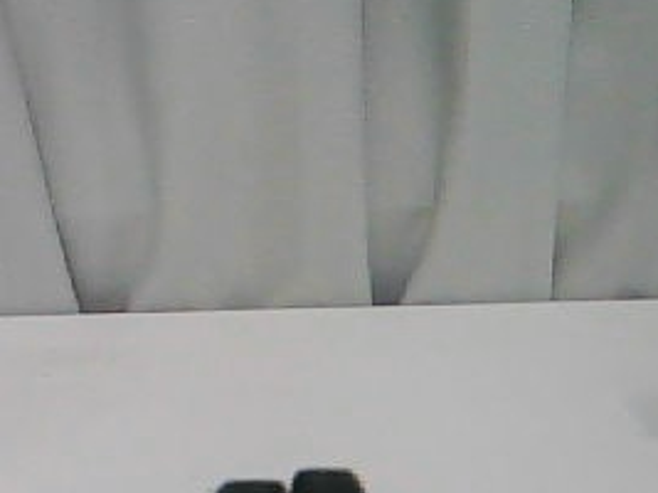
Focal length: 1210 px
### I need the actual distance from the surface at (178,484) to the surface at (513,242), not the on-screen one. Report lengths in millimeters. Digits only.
249

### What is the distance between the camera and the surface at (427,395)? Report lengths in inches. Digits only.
23.5

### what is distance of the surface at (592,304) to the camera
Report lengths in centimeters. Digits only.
69.6

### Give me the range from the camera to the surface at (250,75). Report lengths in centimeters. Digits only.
62.7

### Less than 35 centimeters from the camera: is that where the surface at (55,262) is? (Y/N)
N

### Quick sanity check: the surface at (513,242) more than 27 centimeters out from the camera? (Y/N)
Y

